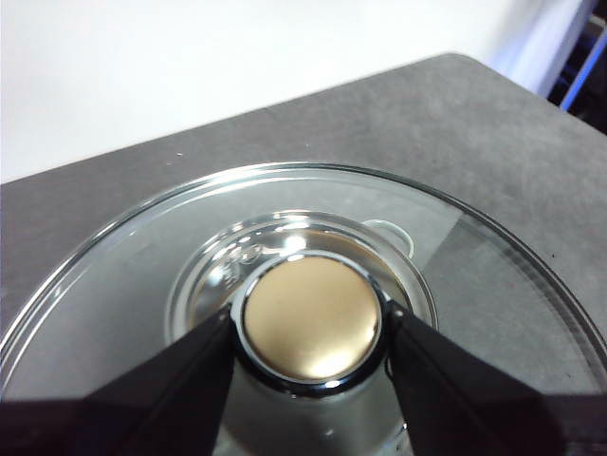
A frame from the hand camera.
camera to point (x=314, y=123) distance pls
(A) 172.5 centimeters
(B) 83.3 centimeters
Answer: B
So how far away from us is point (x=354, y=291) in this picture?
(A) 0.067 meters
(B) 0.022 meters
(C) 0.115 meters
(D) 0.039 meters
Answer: C
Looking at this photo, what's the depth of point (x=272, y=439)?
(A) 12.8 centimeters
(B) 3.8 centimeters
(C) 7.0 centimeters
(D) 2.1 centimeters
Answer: A
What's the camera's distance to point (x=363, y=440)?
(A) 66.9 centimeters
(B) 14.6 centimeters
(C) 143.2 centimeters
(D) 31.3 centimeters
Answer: B
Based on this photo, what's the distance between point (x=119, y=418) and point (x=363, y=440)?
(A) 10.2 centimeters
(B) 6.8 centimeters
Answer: A
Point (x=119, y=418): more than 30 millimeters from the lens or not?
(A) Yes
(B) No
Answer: A
